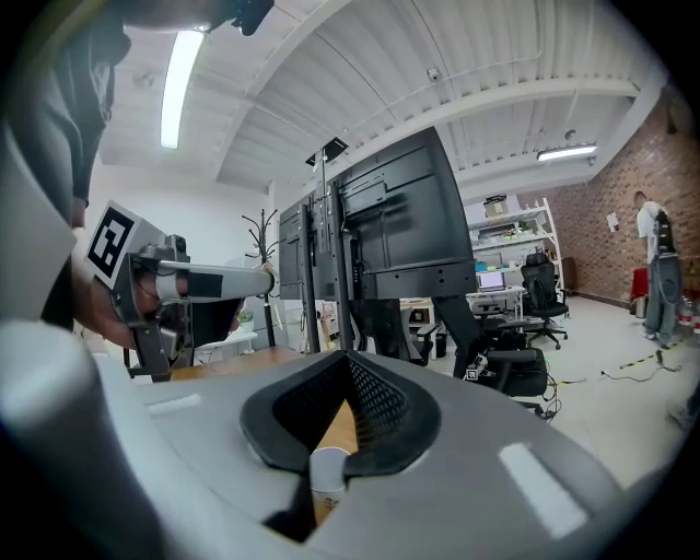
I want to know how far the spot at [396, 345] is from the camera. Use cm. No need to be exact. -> 105
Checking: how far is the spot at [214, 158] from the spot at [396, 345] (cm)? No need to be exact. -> 308
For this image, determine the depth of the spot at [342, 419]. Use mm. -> 317
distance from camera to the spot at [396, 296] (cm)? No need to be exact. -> 56
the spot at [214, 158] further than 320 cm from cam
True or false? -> False
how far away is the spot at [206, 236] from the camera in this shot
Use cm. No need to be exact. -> 178
